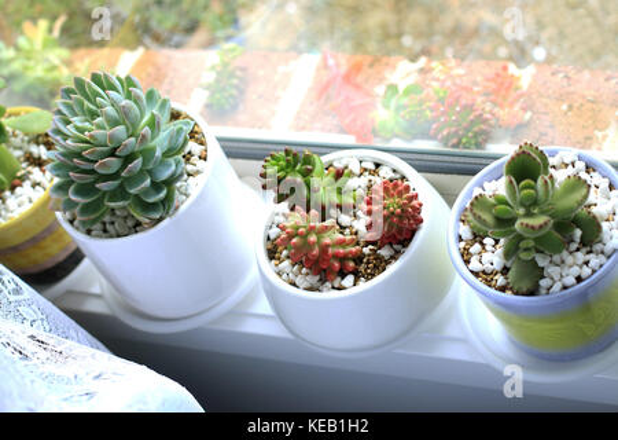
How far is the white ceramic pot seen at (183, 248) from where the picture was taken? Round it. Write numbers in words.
fifty-two centimetres
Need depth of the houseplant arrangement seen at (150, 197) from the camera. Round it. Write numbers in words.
fifty centimetres
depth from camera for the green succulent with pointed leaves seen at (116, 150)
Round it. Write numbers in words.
fifty centimetres
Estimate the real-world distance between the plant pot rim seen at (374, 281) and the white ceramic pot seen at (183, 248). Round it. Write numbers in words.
ten centimetres
